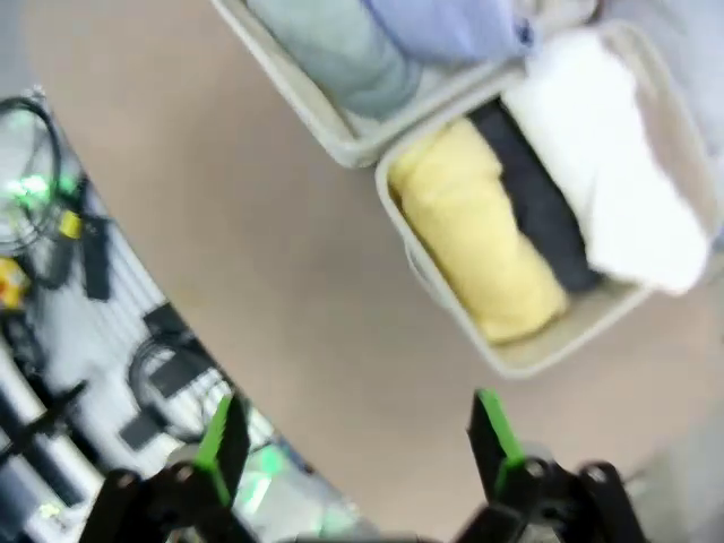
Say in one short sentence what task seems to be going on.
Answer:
Rolled or folded cloths seem to be getting sorted into bins.
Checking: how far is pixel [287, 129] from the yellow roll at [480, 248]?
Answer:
0.238 m
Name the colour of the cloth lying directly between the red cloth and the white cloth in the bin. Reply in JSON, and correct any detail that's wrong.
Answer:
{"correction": "the cloth on the other side is yellow, not red", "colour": "black"}
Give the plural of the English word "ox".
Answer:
Oxen
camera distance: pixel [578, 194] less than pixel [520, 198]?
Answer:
yes
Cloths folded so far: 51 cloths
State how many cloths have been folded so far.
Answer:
51 cloths
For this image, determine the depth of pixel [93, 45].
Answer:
0.392 m
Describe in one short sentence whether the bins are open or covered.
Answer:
The bins are open at the top, with cloth visible inside.
